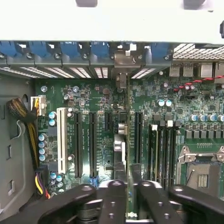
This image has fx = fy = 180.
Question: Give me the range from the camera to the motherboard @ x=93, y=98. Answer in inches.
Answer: 9.8 in.

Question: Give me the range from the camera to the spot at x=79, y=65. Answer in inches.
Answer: 5.6 in.

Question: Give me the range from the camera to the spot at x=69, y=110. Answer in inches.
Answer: 9.3 in.

